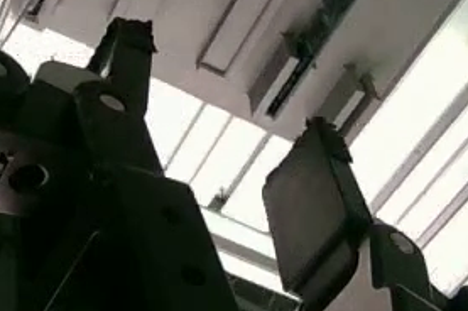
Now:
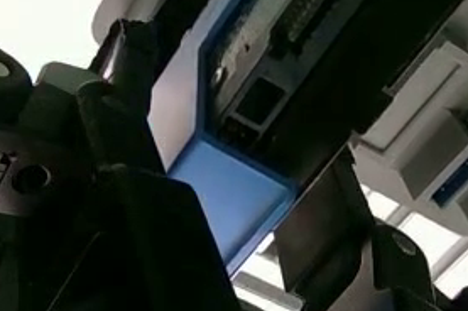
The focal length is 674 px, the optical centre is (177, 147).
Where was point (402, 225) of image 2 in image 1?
[266, 148]
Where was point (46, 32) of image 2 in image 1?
out of view
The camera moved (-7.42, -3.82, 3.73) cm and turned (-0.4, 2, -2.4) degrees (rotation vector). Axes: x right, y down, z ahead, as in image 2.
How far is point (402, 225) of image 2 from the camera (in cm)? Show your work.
Match in image 1: (266, 148)
Lens distortion: small
With the camera's turn undone = (266, 148) rotated by (0.4, -2, 2.4) degrees = (242, 147)
Shift in x = 242 - 402 = -160 px
Pixels from centre = 242 - 177 = 65 px
Depth = (focal length × move right - pixels from centre × move ahead) / shift = (674 × (-7.42) - 65 × 3.73) / (-160) = (-5001.08 - 242.45) / (-160) = -5243.53 / (-160) = 32.8 cm
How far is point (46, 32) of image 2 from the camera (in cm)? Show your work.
Match in image 1: out of view, so can't triangulate
Depth by eye ≈ 27.3 cm
